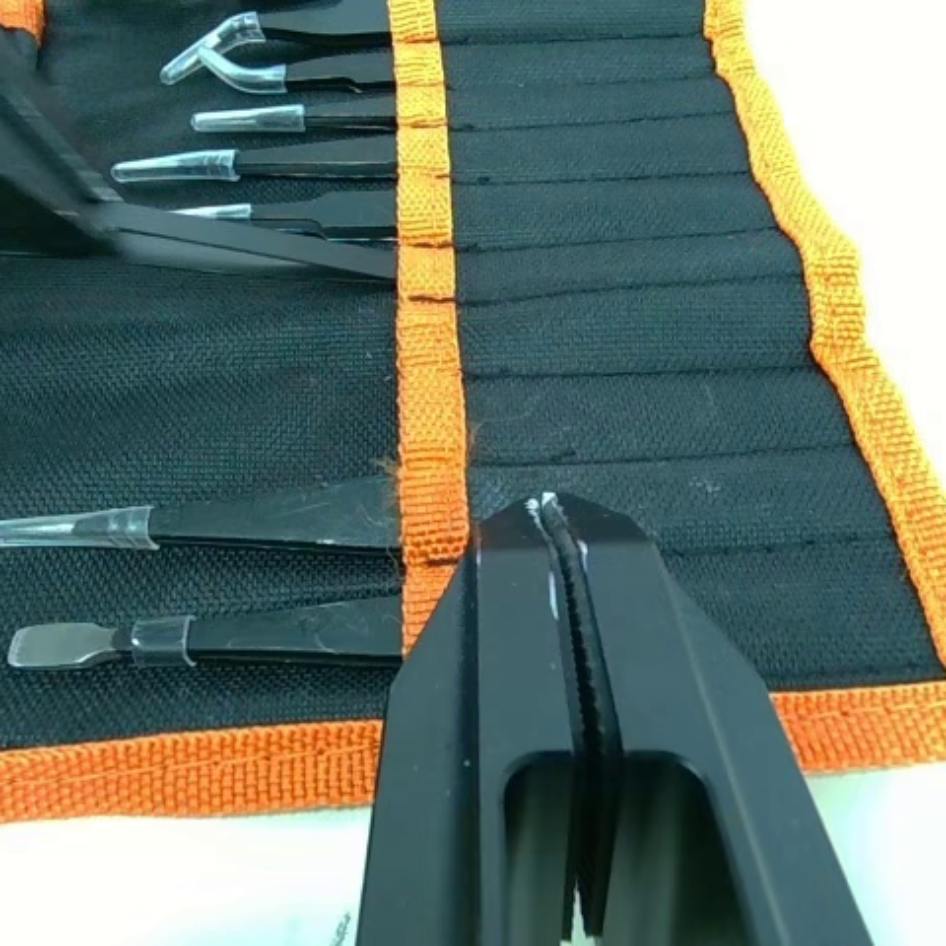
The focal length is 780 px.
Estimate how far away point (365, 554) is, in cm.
11.2
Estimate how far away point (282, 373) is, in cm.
13.0
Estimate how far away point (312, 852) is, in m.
0.10
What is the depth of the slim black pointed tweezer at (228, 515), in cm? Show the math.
Real size ≈ 5.2 cm
Edge pixels: (52, 515), (397, 515)
Apparent size = 397 − 52 = 345 px
Distance from the camera = focal length × real size / apparent size = 780 × 5.2 / 345 = 11.8 cm
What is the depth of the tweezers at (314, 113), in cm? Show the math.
Real size ≈ 4.3 cm
Edge pixels: (191, 117), (394, 112)
Apparent size = √((394 − 191)² + (117 − 112)²) = 203 px
Distance from the camera = focal length × real size / apparent size = 780 × 4.3 / 203 = 16.5 cm
